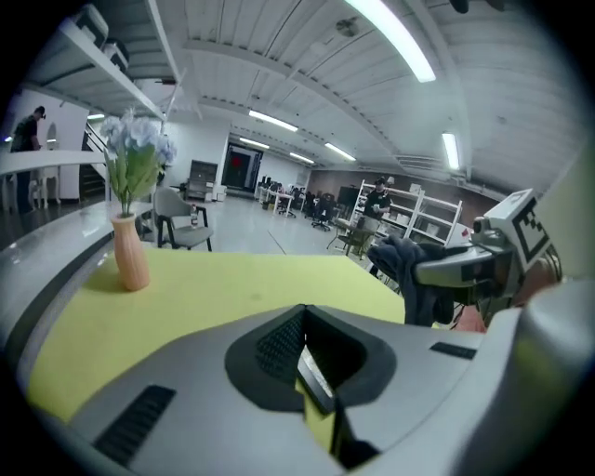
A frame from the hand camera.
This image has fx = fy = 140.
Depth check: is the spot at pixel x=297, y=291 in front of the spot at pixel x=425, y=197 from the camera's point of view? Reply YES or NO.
YES
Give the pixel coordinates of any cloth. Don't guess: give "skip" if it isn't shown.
x=409, y=274
